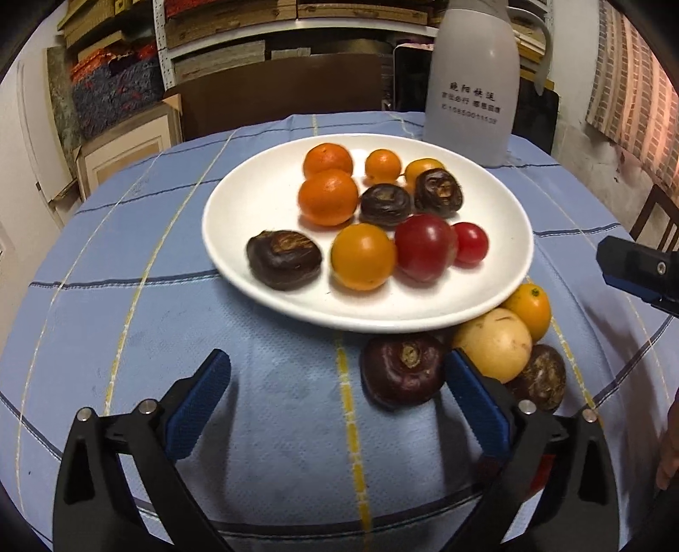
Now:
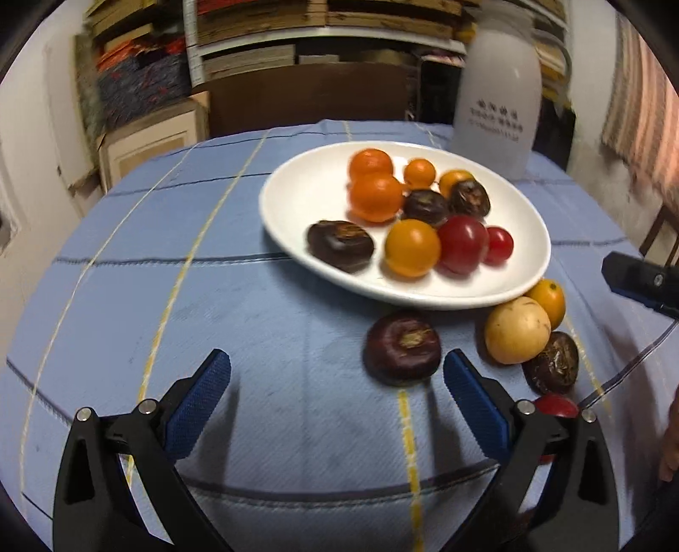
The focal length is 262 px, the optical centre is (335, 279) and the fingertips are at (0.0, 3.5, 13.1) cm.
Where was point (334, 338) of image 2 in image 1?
[278, 364]
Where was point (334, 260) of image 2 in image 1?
[272, 277]
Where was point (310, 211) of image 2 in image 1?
[261, 218]
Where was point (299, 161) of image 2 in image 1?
[251, 163]
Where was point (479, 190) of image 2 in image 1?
[448, 181]
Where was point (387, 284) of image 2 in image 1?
[333, 302]
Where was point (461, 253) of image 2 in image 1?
[422, 258]
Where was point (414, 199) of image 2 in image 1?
[372, 197]
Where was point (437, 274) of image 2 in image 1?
[397, 284]
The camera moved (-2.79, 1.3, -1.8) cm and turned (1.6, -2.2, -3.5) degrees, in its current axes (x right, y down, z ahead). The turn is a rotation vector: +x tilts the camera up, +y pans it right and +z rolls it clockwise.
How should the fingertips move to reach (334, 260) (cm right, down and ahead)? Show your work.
Match in image 1: (272, 277)
Lens distortion: small
Without the rotation = (272, 277) rotated by (-1.6, 2.2, 3.5) degrees = (283, 281)
Shift in x = 283 − 334 = -51 px
Pixels from centre = 283 − 335 = -52 px
Depth = (focal length × move right − pixels from centre × move ahead) ÷ shift = (262 × (-2.79) − (-52) × (-1.8)) ÷ (-51) = (-730.98 − 93.6) ÷ (-51) = -824.58 ÷ (-51) = 16.2 cm
Right of the camera = (x − centre x) × depth ÷ focal length = (334 − 335) × 16.2 ÷ 262 = -0.1 cm
Down from the camera = (y − centre y) × depth ÷ focal length = (260 − 279) × 16.2 ÷ 262 = -1.2 cm
Offset = (right, down, depth) − fingertips = (-0.1, -1.2, 16.2) − (0.0, 3.5, 13.1) = (-0.1, -4.7, 3.1) cm
Between the fingers? no
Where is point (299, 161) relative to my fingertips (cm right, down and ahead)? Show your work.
Match in image 1: (251, 163)
Lens distortion: too large to triangulate
Depth by eye ≈ 25.0 cm
Right of the camera ≈ -3.7 cm
Down from the camera ≈ -12.3 cm
Offset = (right, down, depth) − fingertips = (-3.7, -12.3, 25.0) − (0.0, 3.5, 13.1) = (-3.7, -15.8, 11.9) cm
Between the fingers? no
